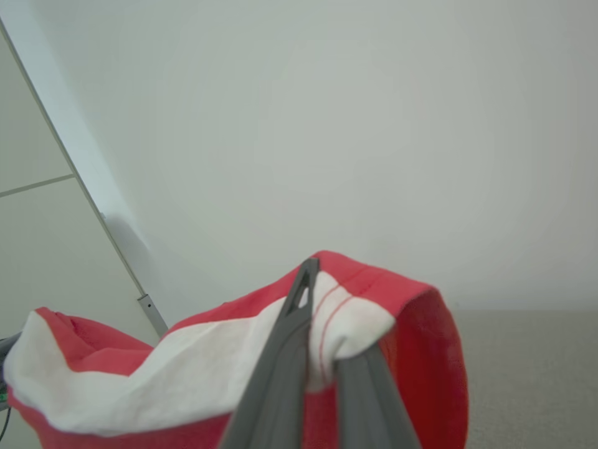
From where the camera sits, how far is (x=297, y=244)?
0.884 m

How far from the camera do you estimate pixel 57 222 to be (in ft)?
2.970

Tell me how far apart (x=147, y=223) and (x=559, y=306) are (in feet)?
4.341

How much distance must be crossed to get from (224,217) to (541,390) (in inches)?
35.55

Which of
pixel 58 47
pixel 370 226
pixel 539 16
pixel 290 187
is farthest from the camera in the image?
pixel 58 47

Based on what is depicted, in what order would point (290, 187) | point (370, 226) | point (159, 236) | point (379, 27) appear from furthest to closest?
1. point (159, 236)
2. point (290, 187)
3. point (370, 226)
4. point (379, 27)

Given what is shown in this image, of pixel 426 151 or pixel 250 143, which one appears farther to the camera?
pixel 250 143

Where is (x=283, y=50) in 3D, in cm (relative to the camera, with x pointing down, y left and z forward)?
(-39.3, 3.3, 72.2)

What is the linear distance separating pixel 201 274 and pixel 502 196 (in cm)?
98.1

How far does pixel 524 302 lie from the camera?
1.821 feet

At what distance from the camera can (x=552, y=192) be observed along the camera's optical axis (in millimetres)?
484

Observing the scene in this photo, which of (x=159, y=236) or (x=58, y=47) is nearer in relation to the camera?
(x=58, y=47)

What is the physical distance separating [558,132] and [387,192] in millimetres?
319

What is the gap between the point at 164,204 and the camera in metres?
1.171

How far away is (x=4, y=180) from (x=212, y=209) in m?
0.510

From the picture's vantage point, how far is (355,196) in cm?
72.6

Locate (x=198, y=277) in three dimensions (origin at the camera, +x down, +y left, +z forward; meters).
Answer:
(0.199, 0.373, 1.156)

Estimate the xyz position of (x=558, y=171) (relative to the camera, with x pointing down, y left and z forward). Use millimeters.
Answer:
(-91, -433, 472)

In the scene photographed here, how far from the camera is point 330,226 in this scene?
798mm

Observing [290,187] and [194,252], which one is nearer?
[290,187]

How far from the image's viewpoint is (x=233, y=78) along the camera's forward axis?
82.7cm

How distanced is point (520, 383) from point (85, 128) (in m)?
1.359

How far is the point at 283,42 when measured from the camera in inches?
28.18
